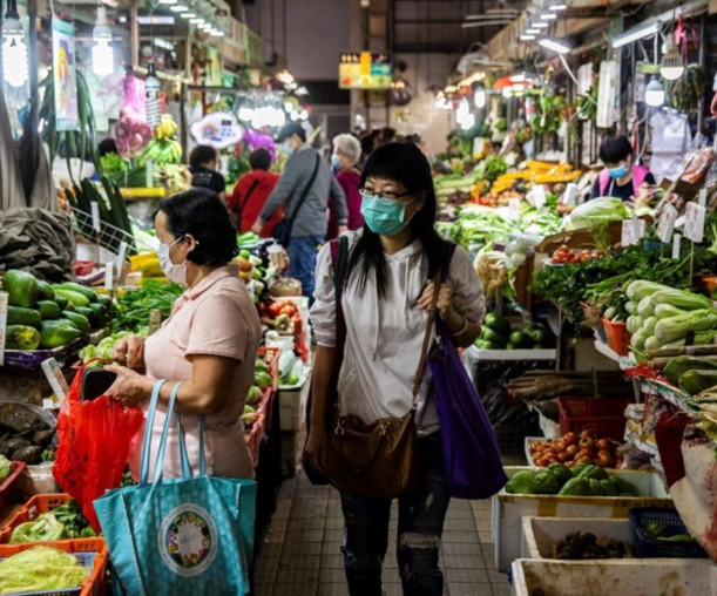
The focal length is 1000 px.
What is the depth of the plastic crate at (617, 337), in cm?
462.7
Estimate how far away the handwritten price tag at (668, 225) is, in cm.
534.0
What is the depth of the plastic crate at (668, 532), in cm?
371.1
